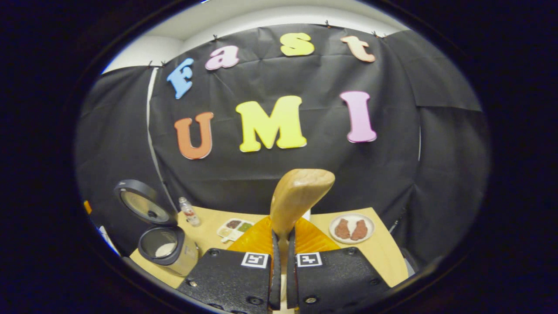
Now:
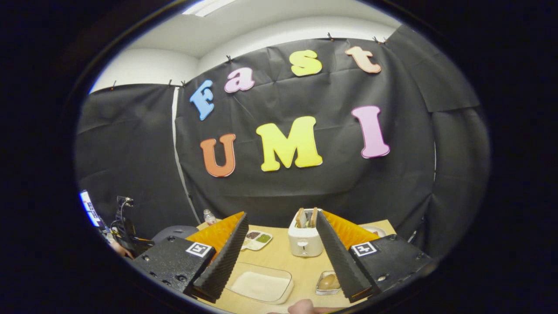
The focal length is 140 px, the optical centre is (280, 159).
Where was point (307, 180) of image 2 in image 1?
[289, 163]
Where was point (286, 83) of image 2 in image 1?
[273, 61]
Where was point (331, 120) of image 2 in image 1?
[318, 101]
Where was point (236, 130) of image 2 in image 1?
[214, 108]
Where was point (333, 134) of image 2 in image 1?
[319, 116]
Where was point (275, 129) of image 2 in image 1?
[257, 107]
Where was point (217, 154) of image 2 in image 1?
[193, 134]
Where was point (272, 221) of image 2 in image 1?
[253, 207]
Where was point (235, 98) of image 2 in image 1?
[215, 76]
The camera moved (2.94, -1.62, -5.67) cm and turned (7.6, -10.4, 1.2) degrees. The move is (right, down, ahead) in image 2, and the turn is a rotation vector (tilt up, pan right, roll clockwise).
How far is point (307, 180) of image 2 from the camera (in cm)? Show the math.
Same point in image 1: (289, 163)
Lens distortion: small
Corrected for the turn = (289, 163) rotated by (-7.6, 10.4, -1.2) degrees = (316, 182)
Shift in x = 316 − 307 = 9 px, too small to triangulate
Estimated depth ≈ 74.4 cm
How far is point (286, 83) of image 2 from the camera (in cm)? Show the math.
Same point in image 1: (273, 61)
Lens distortion: too large to triangulate
Estimated depth ≈ 74.5 cm
